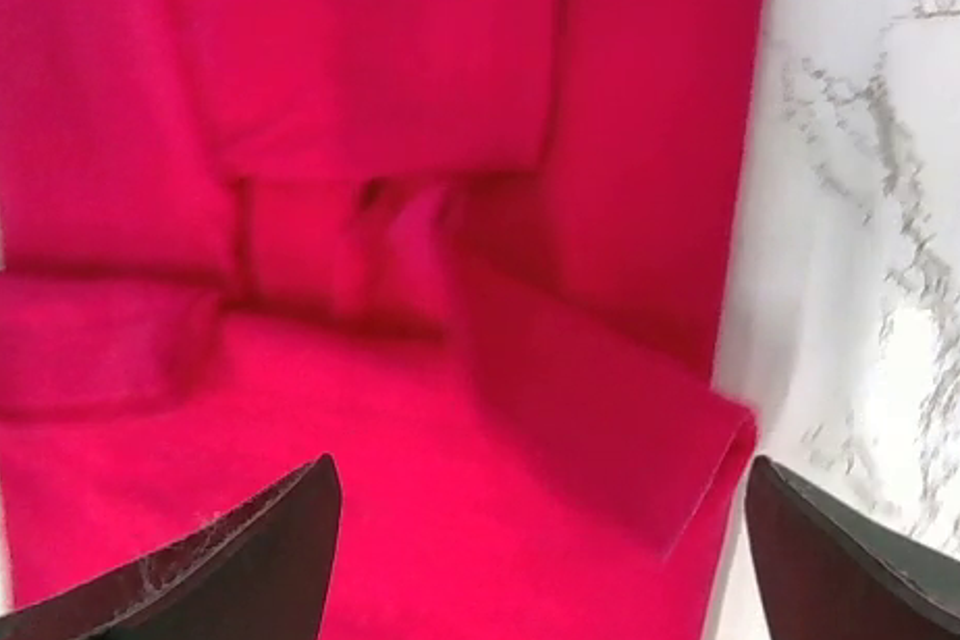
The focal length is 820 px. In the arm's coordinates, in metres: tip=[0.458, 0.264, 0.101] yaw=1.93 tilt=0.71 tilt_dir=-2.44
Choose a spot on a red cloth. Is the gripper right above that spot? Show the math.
Red cloth: pixel (362, 150)
Spot straight below the gripper: (593, 421)
Gap right in the picture: about -0.068 m
Gap up in the picture: about 0.064 m
Picture right, in the arm's axes = (cos(yaw), sin(yaw)) = (cos(1.93), sin(1.93)) = (-0.352, 0.936)
Picture up, in the arm's axes = (-sin(yaw), cos(yaw)) = (-0.936, -0.352)
Move = gap right * picture right + gap up * picture up = -0.068 * (-0.352, 0.936) + 0.064 * (-0.936, -0.352) = (-0.036, -0.086) m
Goal = tip + move = (0.458, 0.264) + (-0.036, -0.086) = (0.422, 0.178) m
Length of the move = sqrt((-0.036)^2 + (-0.086)^2) = 0.093 m
Lined up (within 0.02 m)? 0.093 >= 0.02, so no
